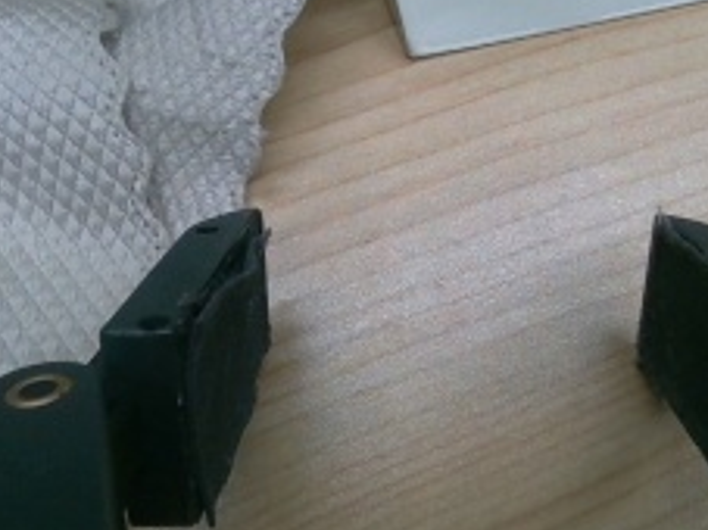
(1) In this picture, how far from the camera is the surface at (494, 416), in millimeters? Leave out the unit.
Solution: 102
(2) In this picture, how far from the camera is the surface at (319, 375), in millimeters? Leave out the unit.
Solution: 106
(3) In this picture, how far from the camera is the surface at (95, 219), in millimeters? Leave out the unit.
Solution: 119
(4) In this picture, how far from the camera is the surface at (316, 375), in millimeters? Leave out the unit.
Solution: 106
